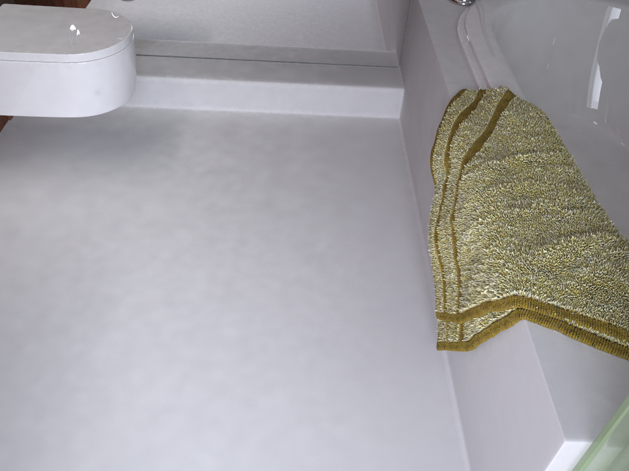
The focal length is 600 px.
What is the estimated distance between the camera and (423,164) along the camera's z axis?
1867 millimetres

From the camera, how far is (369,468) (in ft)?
4.20

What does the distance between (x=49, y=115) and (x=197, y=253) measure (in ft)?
2.01

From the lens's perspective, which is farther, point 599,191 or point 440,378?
point 599,191

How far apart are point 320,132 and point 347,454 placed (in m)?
1.26

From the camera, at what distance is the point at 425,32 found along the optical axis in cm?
191

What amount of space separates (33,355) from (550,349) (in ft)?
3.83

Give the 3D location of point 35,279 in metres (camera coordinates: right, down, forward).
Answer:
(-0.76, 0.12, 1.62)

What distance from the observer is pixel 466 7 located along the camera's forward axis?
2.01 metres

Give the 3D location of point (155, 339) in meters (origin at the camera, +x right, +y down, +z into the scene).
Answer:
(-0.40, 0.26, 1.50)

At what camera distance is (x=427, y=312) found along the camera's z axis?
1.60 m

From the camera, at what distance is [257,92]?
88.3 inches

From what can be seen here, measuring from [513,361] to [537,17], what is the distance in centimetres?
146

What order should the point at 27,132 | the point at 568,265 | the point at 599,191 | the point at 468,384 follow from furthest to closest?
the point at 27,132 > the point at 599,191 > the point at 468,384 > the point at 568,265

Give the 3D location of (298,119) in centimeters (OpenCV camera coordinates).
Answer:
(-6, -44, 227)

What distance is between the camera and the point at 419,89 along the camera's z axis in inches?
77.1

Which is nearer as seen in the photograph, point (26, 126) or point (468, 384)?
point (468, 384)

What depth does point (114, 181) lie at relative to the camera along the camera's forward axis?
195 centimetres

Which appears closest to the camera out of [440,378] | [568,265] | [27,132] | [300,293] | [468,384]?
[568,265]

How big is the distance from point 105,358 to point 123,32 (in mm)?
959

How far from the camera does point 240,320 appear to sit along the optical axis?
155cm

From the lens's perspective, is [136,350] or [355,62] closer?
[136,350]

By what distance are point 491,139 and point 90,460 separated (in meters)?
1.12
